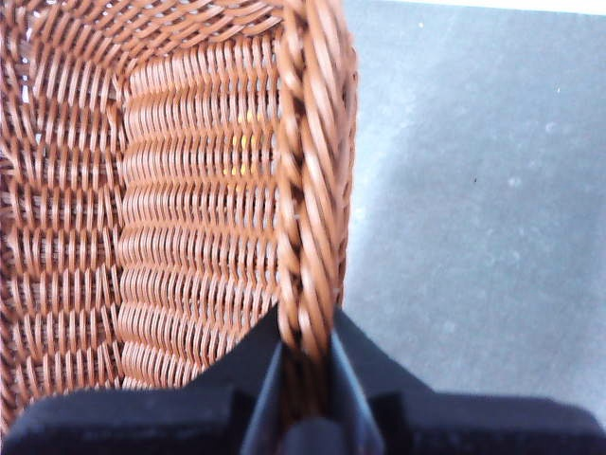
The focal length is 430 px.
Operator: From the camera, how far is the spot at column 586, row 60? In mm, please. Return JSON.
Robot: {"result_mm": 527}
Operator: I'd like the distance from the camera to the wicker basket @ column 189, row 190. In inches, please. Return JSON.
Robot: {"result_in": 8.4}
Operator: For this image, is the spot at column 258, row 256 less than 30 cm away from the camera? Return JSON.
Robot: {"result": true}
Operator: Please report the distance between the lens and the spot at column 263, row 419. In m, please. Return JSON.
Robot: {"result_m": 0.069}
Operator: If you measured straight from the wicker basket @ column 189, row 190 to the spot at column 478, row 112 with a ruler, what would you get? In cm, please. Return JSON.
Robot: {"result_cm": 43.7}
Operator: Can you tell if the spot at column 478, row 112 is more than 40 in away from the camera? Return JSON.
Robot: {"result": false}
